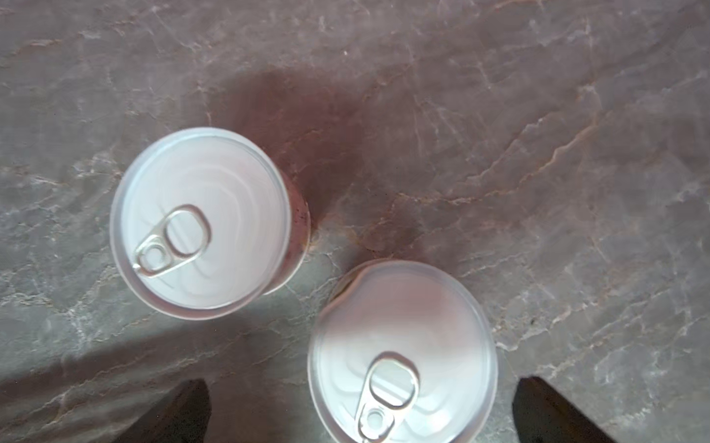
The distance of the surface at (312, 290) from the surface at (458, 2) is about 20 cm.
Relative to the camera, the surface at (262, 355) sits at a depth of 19 cm.
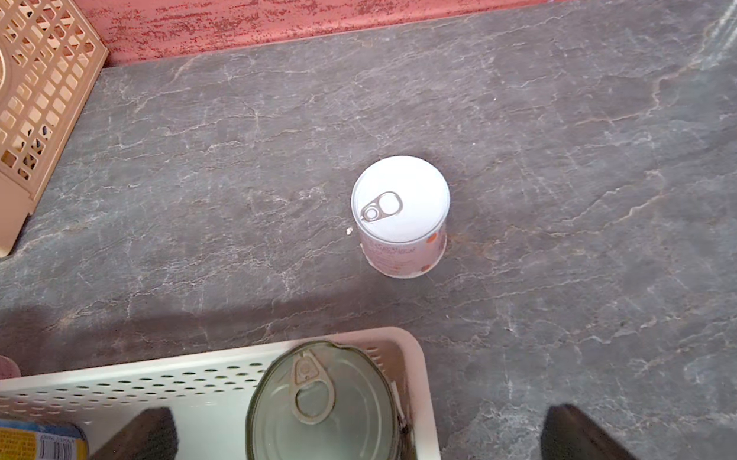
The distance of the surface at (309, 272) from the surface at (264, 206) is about 9 cm.
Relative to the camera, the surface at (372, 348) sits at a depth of 24 cm.
